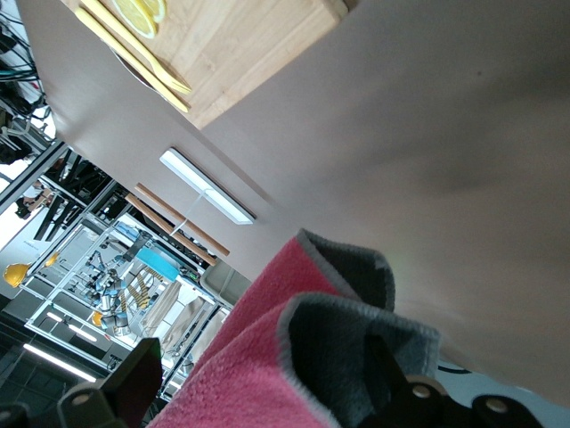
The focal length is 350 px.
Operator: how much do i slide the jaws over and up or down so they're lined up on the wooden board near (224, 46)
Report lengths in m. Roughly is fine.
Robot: Roughly 0.05 m to the left and 0.21 m up.
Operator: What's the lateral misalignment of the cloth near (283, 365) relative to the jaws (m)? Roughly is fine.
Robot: Roughly 0.01 m to the right.
